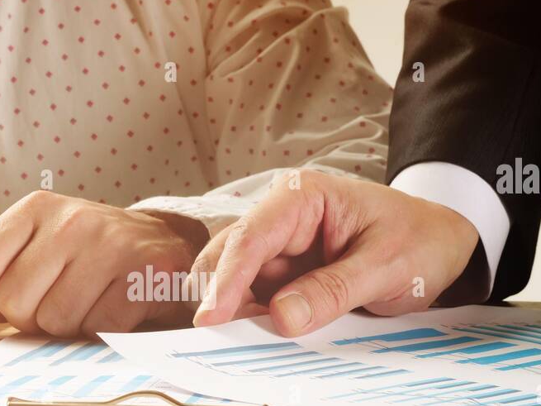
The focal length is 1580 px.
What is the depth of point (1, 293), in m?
0.76
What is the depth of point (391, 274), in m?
0.74
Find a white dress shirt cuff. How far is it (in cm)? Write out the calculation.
Position in the image: (464, 204)
Edge pixels: (425, 162), (500, 262)
Size in the image = √((500 - 425)² + (262 - 162)²) = 125 px
True size ≈ 6.4 cm
Distance from the camera = focal length × true size / size in the image = 1580 × 6.4 / 125 = 80.9 cm
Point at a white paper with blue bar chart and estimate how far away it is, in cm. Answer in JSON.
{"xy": [41, 379], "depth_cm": 67.1}
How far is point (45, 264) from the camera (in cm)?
75.2
